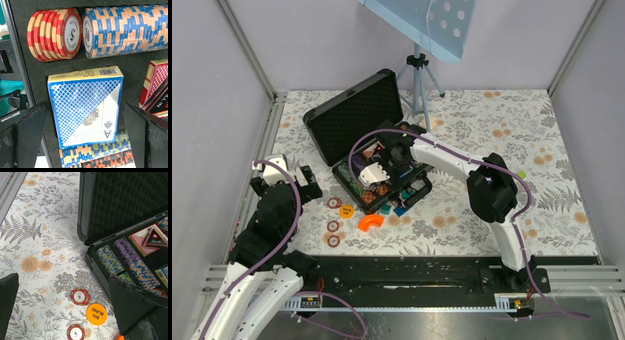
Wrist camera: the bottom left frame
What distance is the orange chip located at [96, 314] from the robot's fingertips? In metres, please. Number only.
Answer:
0.243
